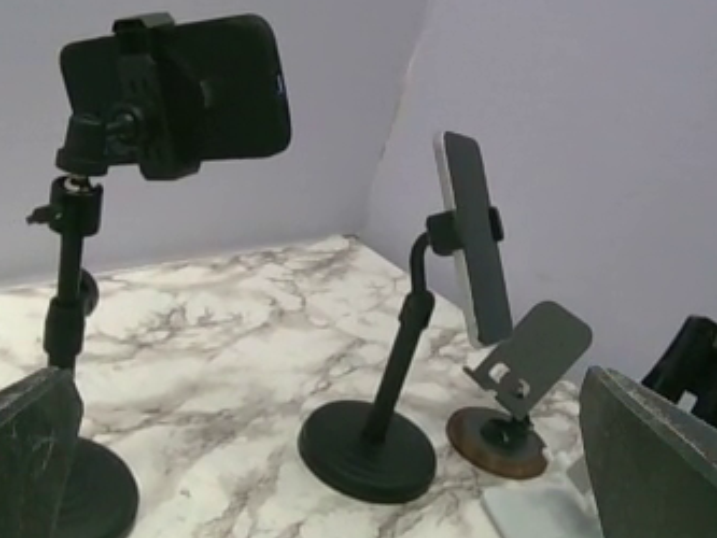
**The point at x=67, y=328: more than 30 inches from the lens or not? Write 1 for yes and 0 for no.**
0

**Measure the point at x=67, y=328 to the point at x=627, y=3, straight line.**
24.7 inches

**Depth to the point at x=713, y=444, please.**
4.1 inches

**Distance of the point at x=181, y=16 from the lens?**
29.9 inches

